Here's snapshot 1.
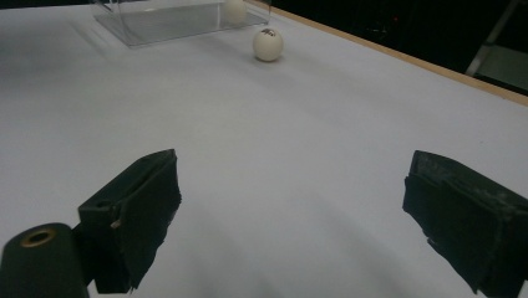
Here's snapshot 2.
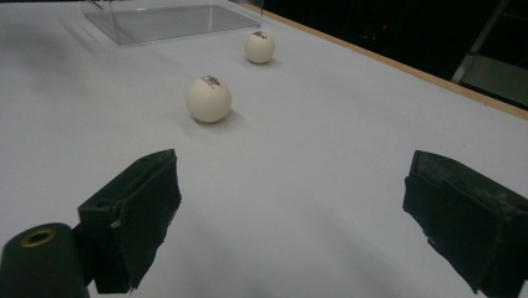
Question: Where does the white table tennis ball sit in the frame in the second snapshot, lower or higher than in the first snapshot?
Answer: lower

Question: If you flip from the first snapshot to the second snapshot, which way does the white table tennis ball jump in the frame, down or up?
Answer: down

